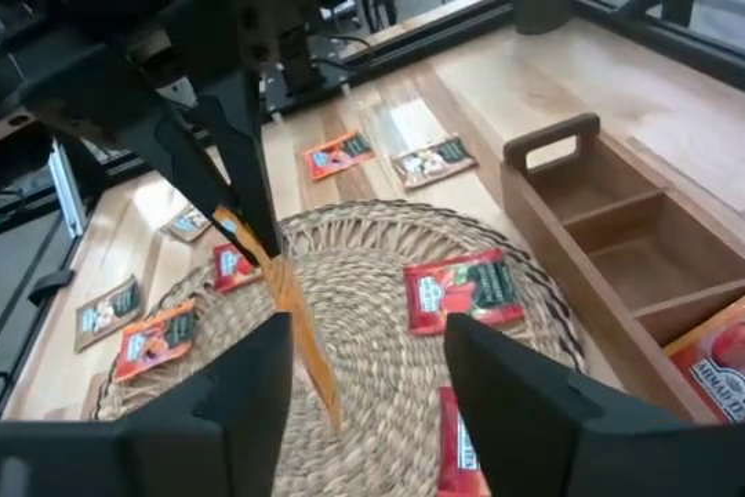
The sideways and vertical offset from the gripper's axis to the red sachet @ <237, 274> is 10 cm left and 12 cm down.
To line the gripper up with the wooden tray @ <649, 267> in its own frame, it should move 20 cm right and 5 cm down.
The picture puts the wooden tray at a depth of 29 cm.
